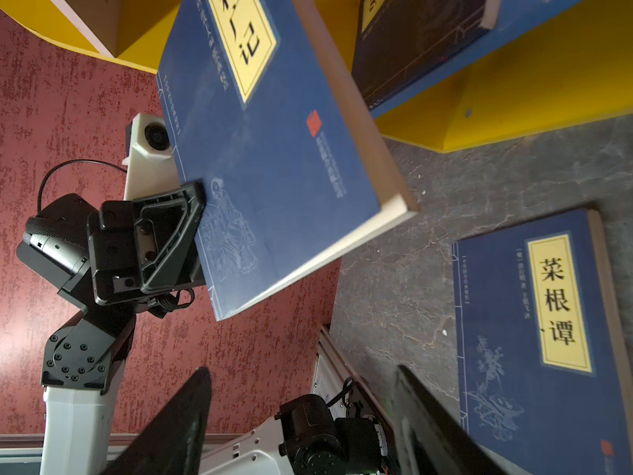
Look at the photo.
Q: Were the photo reflected across its horizontal midline, where would the navy book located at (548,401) end up, right or left? Return JSON.
A: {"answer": "right"}
Q: Relative to the gripper in the camera image, which side does the navy book occupy, left or right? Return JSON.
A: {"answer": "right"}
